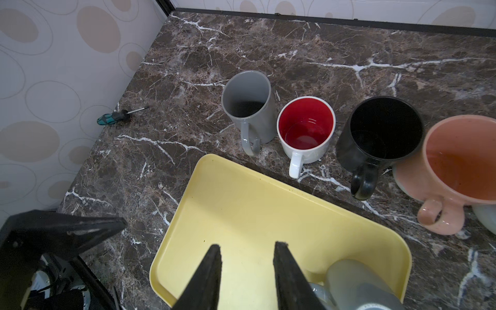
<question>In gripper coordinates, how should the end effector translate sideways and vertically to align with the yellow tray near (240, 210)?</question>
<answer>1.1 cm left / 15.3 cm down</answer>
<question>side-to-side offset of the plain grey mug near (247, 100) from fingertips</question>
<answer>0.3 cm right</answer>
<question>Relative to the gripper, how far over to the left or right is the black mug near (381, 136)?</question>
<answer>22.0 cm right</answer>
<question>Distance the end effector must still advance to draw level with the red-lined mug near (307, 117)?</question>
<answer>24.1 cm</answer>
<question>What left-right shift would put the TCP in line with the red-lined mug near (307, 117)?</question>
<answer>11.1 cm right</answer>
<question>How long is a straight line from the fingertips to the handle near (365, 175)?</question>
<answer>20.0 cm</answer>
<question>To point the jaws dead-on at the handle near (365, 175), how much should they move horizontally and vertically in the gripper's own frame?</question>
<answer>15.4 cm right / 3.5 cm down</answer>
